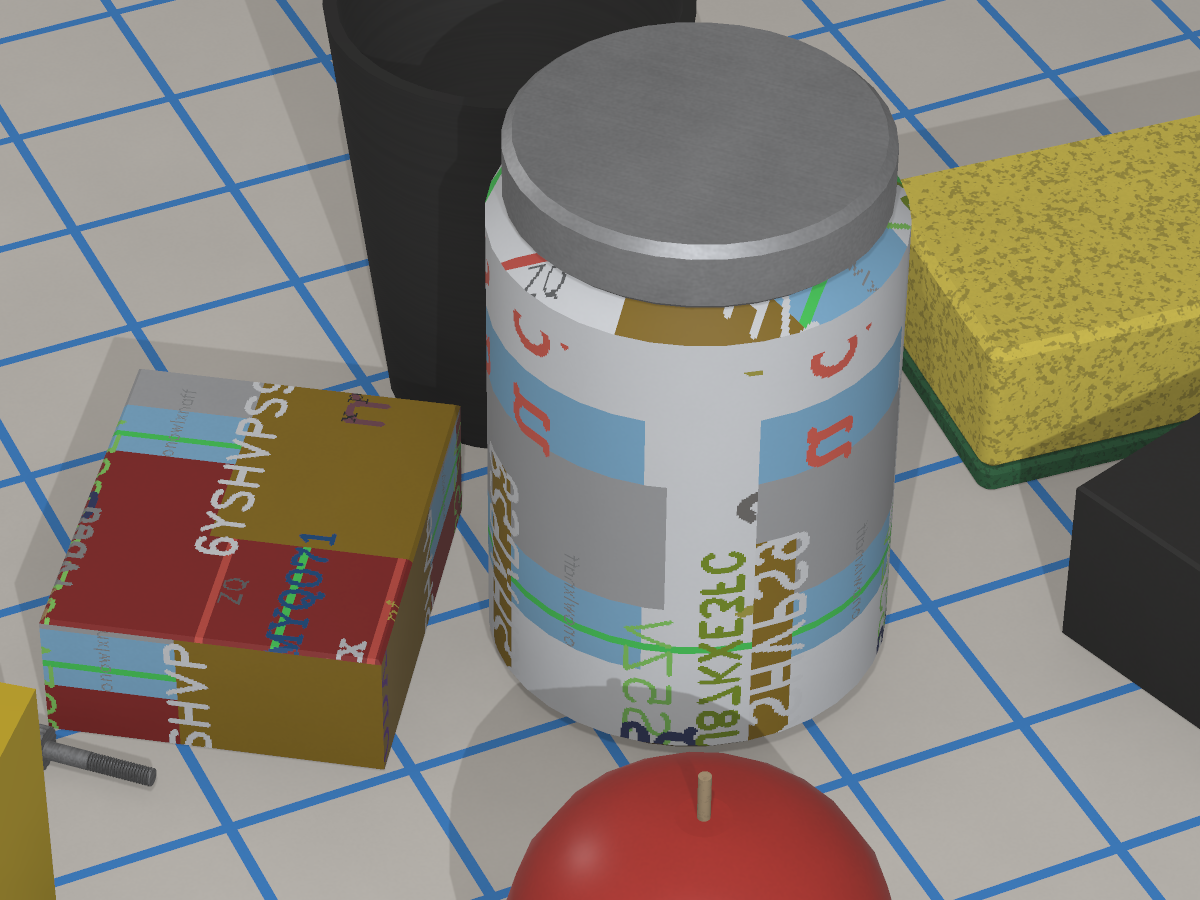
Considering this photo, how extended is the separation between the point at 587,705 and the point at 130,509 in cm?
10.4

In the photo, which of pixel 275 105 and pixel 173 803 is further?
pixel 275 105

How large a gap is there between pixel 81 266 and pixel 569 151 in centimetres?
21.6

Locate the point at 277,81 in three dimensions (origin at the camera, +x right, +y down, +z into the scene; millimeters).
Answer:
(-79, -90, 1116)

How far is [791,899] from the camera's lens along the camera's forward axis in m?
0.82

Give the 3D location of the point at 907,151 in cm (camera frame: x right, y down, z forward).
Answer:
(7.4, -7.2, 109.6)

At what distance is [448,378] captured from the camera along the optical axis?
1.00 metres

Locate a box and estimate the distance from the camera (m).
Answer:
(254, 569), 0.932 m

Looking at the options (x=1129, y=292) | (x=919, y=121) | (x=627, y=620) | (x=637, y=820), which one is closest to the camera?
(x=637, y=820)

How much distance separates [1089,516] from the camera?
36.96 inches

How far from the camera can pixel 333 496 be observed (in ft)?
3.12

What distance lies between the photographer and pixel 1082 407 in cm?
99.3

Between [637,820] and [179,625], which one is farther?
[179,625]

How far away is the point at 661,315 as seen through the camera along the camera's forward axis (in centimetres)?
86.3

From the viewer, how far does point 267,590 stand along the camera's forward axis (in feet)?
3.04

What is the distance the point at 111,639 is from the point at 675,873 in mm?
156

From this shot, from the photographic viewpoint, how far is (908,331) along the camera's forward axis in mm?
1021

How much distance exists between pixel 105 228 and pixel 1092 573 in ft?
0.86
